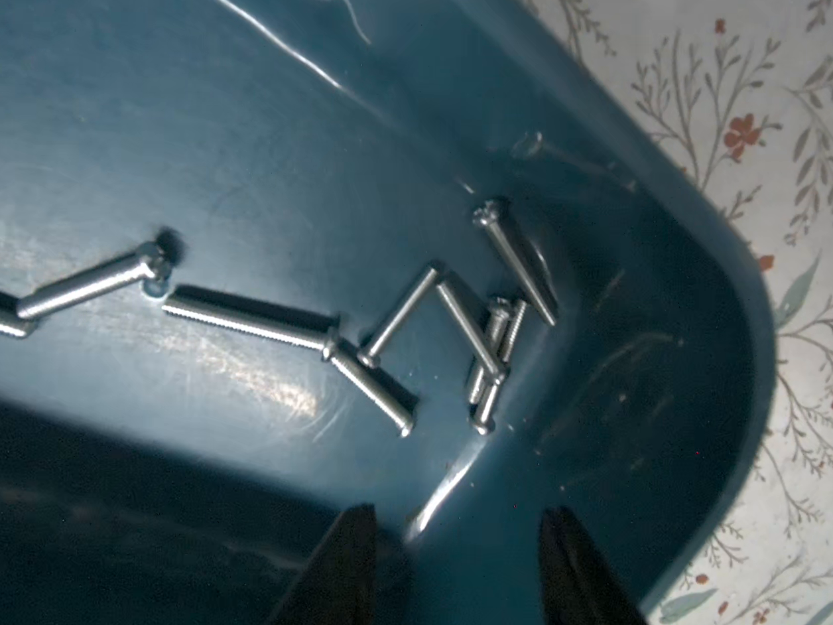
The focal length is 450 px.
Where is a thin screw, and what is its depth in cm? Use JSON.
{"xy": [493, 221], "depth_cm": 12.7}
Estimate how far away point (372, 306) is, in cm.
13.0
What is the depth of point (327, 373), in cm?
13.5
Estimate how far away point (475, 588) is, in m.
0.131
